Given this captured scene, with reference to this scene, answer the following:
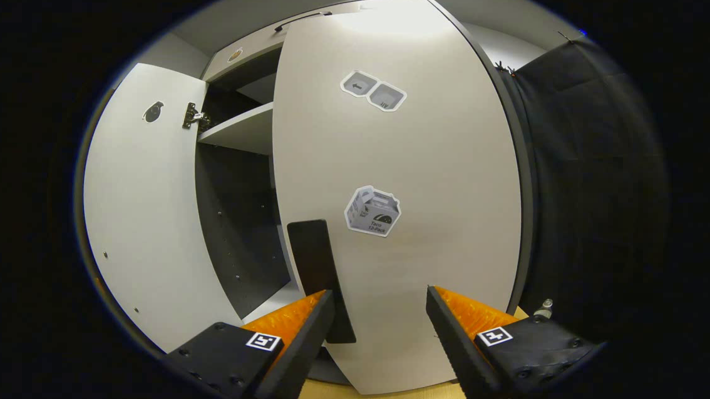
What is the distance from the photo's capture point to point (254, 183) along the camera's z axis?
0.486m

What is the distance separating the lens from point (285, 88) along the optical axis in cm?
17.6

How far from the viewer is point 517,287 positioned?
0.531ft

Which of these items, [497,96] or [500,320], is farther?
[497,96]

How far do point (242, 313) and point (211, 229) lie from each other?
22.2 centimetres

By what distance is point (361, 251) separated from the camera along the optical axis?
6.94 inches

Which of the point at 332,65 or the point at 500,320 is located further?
the point at 332,65

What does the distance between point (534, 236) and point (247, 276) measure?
1.226m

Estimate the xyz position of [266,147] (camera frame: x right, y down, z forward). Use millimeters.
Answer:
(-231, -151, 470)

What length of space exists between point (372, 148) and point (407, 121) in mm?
45

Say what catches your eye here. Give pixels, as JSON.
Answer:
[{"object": "dark handle", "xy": [319, 272]}]

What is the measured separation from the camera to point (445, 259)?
0.557 ft

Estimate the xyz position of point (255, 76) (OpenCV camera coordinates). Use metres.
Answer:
(-0.231, -0.308, 0.326)

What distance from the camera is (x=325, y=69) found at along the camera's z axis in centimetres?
17.1

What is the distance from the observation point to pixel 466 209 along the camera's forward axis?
0.544ft

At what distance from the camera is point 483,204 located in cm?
16.4

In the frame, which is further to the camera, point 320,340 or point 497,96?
point 497,96

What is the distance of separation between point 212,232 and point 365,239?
33.1 cm
